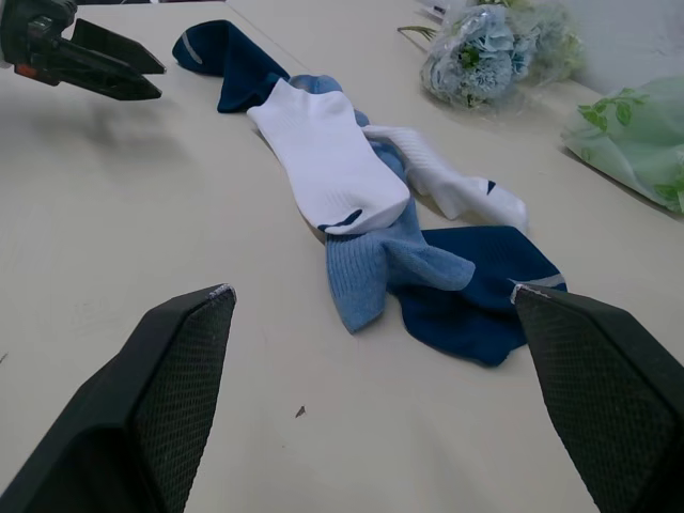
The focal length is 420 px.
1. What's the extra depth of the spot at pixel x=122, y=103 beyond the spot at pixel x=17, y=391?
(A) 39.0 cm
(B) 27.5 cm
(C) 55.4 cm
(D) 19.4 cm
(D)
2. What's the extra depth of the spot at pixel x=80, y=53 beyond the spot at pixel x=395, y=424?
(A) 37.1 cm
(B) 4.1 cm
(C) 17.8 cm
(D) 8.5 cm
(D)
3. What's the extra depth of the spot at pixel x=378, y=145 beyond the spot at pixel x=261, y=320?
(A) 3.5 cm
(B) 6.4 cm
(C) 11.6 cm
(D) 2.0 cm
(C)
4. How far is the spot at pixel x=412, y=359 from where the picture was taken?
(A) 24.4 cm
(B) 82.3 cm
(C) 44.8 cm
(A)
